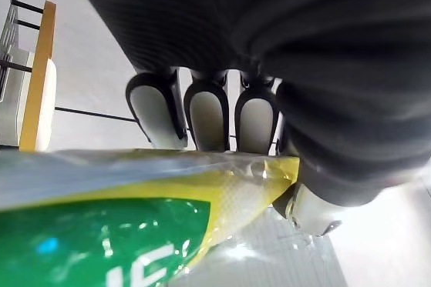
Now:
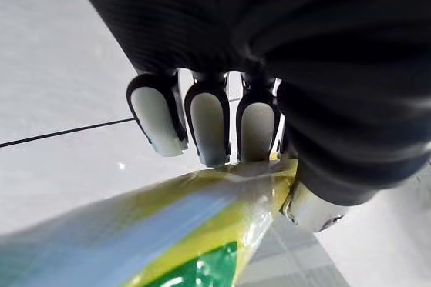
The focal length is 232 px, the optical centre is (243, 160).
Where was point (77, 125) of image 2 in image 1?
hidden
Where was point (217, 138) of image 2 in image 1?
on the gripper
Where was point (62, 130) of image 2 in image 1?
hidden
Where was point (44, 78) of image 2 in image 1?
hidden
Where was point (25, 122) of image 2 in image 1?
[117, 101]
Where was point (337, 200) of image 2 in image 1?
on the gripper
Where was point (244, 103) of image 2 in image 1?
on the gripper
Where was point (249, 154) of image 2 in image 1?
on the gripper
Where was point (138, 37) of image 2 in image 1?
on the gripper
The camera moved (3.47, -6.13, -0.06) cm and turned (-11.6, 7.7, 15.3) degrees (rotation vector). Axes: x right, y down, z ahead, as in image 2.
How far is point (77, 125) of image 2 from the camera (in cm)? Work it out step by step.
Same point in image 1: hidden, so can't triangulate
Depth by eye ~ 45.0 cm
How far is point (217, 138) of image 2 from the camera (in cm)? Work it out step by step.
Same point in image 1: it moves with the camera, so can't triangulate
Depth by eye ~ 11.4 cm
